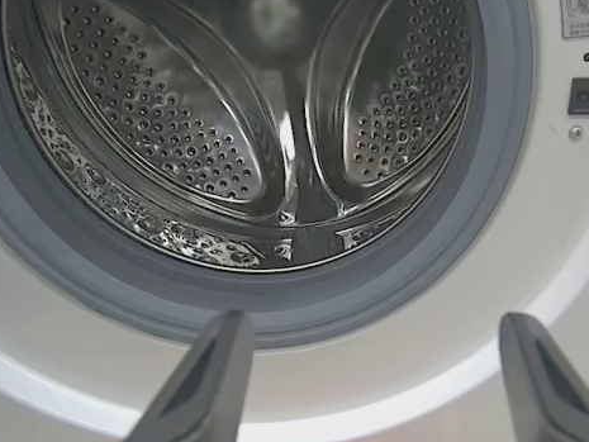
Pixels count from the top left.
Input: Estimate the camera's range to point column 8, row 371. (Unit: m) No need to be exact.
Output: Approximately 0.42 m
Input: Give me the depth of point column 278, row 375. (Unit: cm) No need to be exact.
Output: Approximately 44 cm
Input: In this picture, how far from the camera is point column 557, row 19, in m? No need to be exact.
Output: Approximately 0.33 m
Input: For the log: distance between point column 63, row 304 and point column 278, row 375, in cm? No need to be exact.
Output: Approximately 15 cm
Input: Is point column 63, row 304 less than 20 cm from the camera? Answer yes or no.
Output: No
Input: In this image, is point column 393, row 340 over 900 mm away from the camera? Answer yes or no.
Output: No
